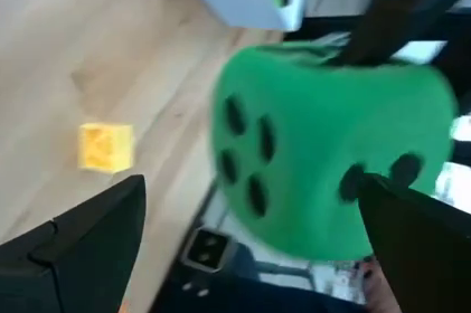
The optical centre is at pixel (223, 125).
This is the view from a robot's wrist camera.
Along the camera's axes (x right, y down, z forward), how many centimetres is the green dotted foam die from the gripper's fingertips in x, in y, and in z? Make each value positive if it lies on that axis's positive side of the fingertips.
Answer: [2.0, -2.0, 0.8]
